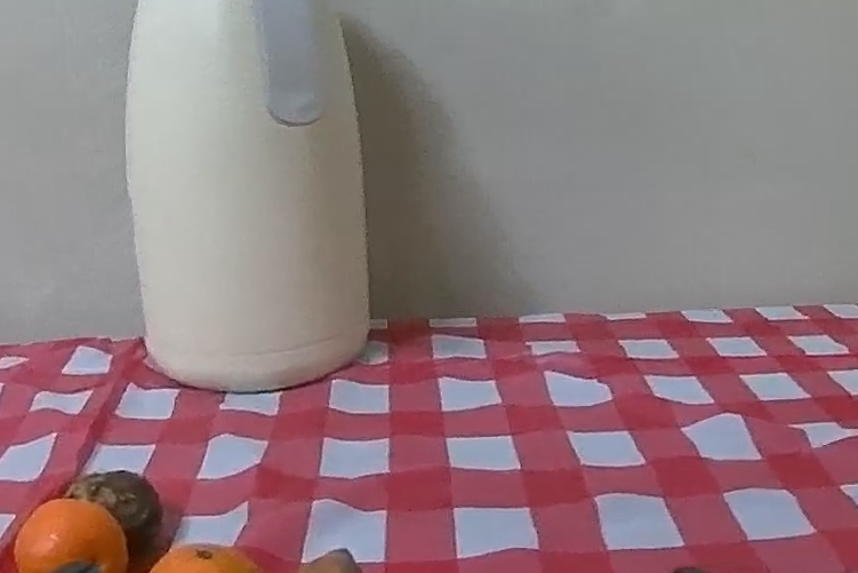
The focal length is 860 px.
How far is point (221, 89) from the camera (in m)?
0.387
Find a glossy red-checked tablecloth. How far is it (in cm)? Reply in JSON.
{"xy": [753, 467], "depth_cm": 34.7}
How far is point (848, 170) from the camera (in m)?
0.533
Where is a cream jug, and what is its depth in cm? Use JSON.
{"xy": [245, 192], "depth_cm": 40.6}
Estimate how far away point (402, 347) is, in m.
0.492
